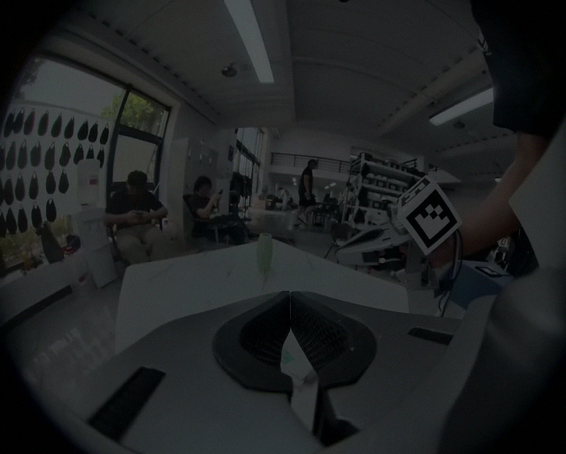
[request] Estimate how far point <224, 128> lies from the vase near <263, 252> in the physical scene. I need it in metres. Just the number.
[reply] 3.62
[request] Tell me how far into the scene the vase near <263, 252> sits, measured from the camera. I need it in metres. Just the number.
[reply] 0.43
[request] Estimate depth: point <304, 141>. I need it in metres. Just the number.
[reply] 4.33
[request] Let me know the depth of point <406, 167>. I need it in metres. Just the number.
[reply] 2.14
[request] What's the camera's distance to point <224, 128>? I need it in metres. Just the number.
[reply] 2.65
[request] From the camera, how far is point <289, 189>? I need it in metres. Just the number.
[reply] 4.90
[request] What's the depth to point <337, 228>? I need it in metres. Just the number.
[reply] 2.28
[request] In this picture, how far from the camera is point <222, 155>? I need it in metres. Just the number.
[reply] 3.25
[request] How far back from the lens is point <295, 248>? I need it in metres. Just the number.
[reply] 0.70
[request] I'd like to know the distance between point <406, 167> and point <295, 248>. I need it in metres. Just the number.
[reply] 3.17
